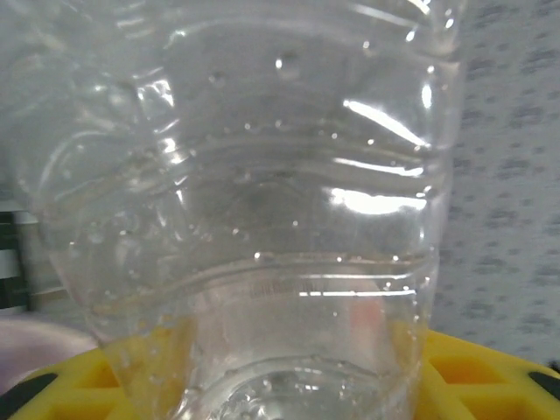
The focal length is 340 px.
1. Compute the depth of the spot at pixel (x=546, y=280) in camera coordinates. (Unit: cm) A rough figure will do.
55 cm
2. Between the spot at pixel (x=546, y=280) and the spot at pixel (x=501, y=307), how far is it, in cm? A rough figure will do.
8 cm
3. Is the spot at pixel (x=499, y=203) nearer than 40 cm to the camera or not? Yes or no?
no
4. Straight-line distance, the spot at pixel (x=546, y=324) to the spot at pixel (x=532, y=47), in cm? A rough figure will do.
45 cm
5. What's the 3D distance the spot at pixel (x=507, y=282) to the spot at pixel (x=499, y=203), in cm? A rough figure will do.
14 cm
